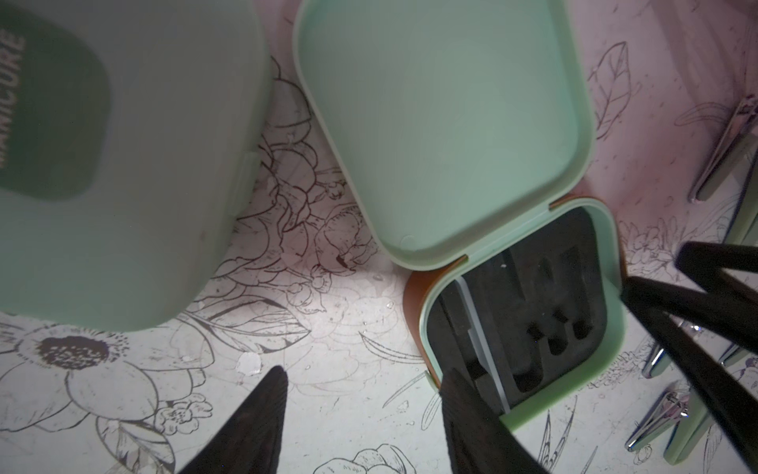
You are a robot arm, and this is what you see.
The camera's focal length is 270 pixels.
- Camera-to-mint-green case seen at (446,91) range, in cm?
- 11.0 centimetres
- The mint-green case seen at (446,91): lateral and vertical shift needed to align the TCP, in cm?
- 3.3 centimetres to the right and 8.7 centimetres up
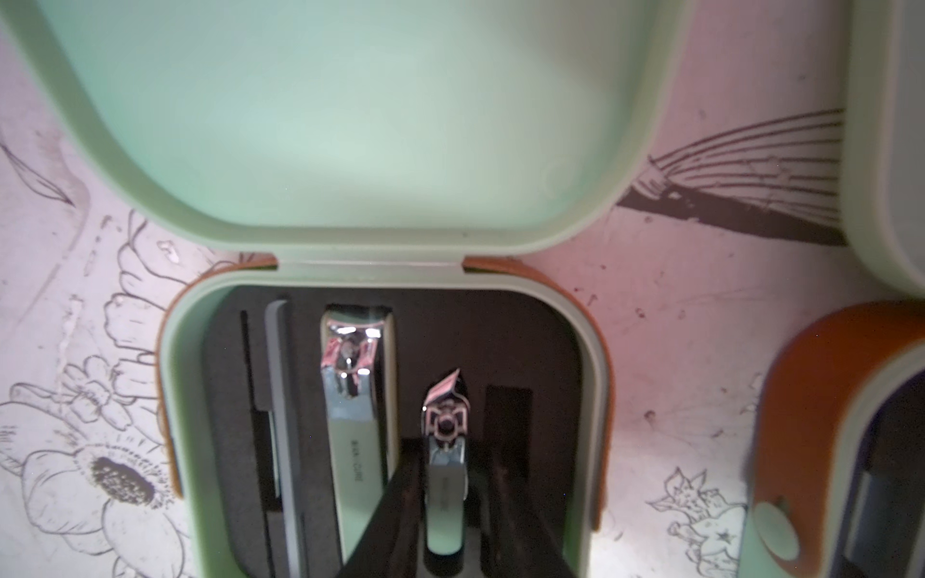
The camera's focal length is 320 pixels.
- Camera-to-small clipper seen at (444,412) range, in cm?
- 8.3 centimetres
- The small clipper seen at (444,412): lateral and vertical shift needed to align the TCP, in cm?
- 0.3 centimetres to the left and 2.3 centimetres up
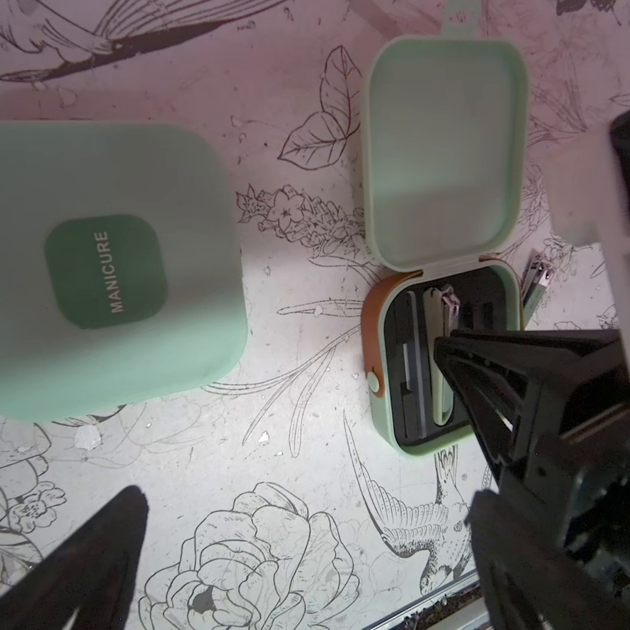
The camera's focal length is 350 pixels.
- Camera-to-mint-green rounded-square plastic case seen at (77,217) range, in cm?
- 13.5 centimetres
- The mint-green rounded-square plastic case seen at (77,217): lateral and vertical shift needed to align the TCP, in cm?
- 8.9 centimetres to the left and 5.6 centimetres up
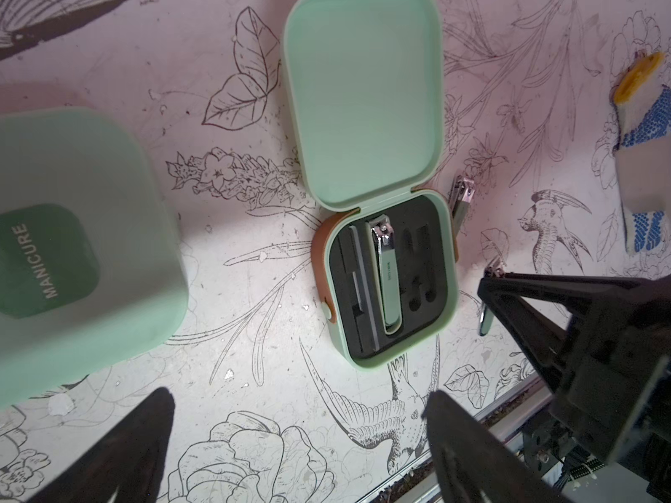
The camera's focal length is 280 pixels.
- Camera-to-darker green matt label seen at (27,253) range, in cm?
- 11.6 centimetres
- The mint-green case seen at (50,284): lateral and vertical shift needed to align the TCP, in cm?
- 10.7 centimetres to the left and 2.0 centimetres up
